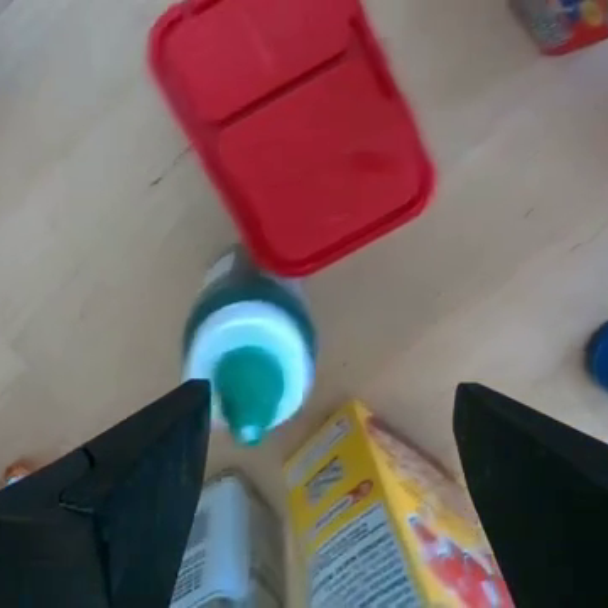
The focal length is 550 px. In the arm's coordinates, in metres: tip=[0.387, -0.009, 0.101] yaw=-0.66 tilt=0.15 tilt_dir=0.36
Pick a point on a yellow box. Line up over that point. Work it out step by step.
Yellow box: at (385, 526)
Where the gripper would land: (322, 386)
Gap right in the picture: about 0.021 m
Gap up in the picture: about -0.050 m
Picture right, in the arm's axes = (cos(yaw), sin(yaw)) = (cos(-0.66), sin(-0.66)) = (0.790, -0.613)
Picture up, in the arm's axes = (-sin(yaw), cos(yaw)) = (0.613, 0.790)
Move = gap right * picture right + gap up * picture up = 0.021 * (0.790, -0.613) + (-0.050) * (0.613, 0.790) = (-0.014, -0.052) m
Target = tip + move = (0.387, -0.009) + (-0.014, -0.052) = (0.373, -0.061) m
Length of the move = sqrt((-0.014)^2 + (-0.052)^2) = 0.054 m
Lined up to begin with (within 0.02 m)? 0.054 >= 0.02, so no
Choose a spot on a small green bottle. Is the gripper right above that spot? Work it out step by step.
Small green bottle: at (250, 335)
Where the gripper would land: (322, 386)
Gap right in the picture: about -0.016 m
Gap up in the picture: about 0.012 m
Picture right, in the arm's axes = (cos(yaw), sin(yaw)) = (cos(-0.66), sin(-0.66)) = (0.790, -0.613)
Picture up, in the arm's axes = (-sin(yaw), cos(yaw)) = (0.613, 0.790)
Move = gap right * picture right + gap up * picture up = -0.016 * (0.790, -0.613) + 0.012 * (0.613, 0.790) = (-0.005, 0.019) m
Target = tip + move = (0.387, -0.009) + (-0.005, 0.019) = (0.382, 0.010) m
Length of the move = sqrt((-0.005)^2 + 0.019^2) = 0.01965 m
Lined up (within 0.02 m)? 0.01965 < 0.02, so yes
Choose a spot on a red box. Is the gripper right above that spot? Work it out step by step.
Red box: at (269, 66)
Where the gripper would land: (322, 386)
Gap right in the picture: about -0.011 m
Gap up in the picture: about 0.068 m
Picture right, in the arm's axes = (cos(yaw), sin(yaw)) = (cos(-0.66), sin(-0.66)) = (0.790, -0.613)
Picture up, in the arm's axes = (-sin(yaw), cos(yaw)) = (0.613, 0.790)
Move = gap right * picture right + gap up * picture up = -0.011 * (0.790, -0.613) + 0.068 * (0.613, 0.790) = (0.033, 0.060) m
Target = tip + move = (0.387, -0.009) + (0.033, 0.060) = (0.420, 0.051) m
Length of the move = sqrt(0.033^2 + 0.060^2) = 0.068 m
Lined up (within 0.02 m)? 0.068 >= 0.02, so no
